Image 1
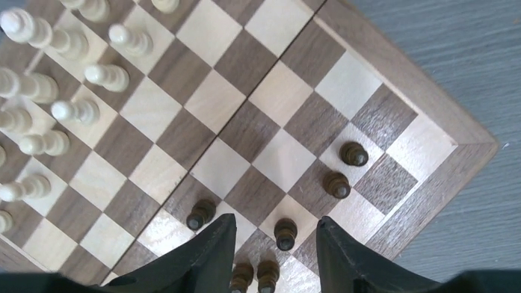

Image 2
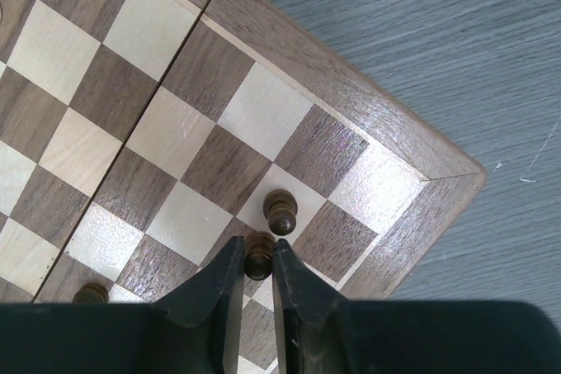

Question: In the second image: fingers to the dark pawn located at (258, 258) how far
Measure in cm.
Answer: 1.0 cm

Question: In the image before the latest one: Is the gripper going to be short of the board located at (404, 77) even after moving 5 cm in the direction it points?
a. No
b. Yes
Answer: b. Yes

